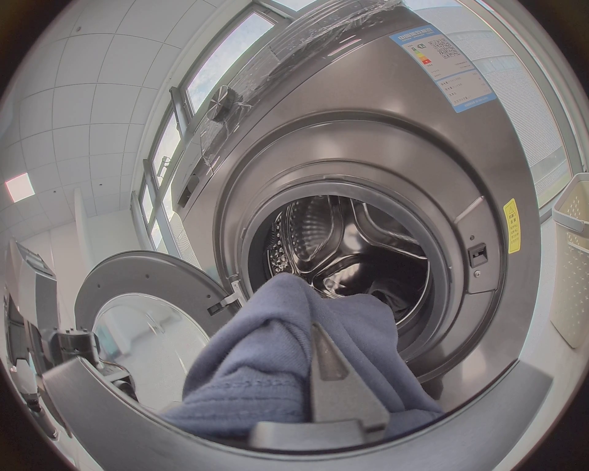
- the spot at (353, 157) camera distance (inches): 5.8
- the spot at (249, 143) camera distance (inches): 7.6
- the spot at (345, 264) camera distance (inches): 18.9
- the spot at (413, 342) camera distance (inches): 6.3
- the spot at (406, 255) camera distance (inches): 15.0
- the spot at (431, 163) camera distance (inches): 4.4
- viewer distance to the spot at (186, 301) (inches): 9.8
